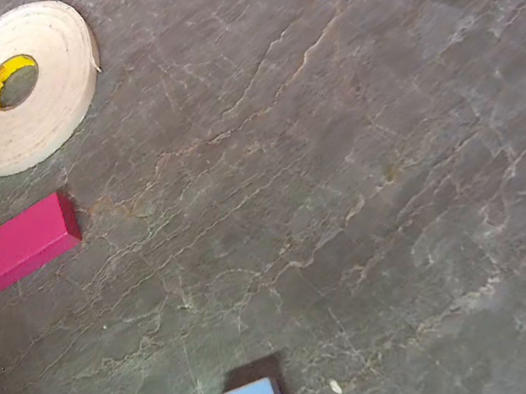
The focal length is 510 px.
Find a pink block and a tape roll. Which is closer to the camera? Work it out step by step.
Pink block: at (37, 237), depth ≈ 28.6 cm
Tape roll: at (1, 140), depth ≈ 32.8 cm
Depths: 28.6 < 32.8
Answer: pink block
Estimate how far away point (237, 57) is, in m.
0.30
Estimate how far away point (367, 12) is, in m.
0.28
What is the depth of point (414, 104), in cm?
25.7
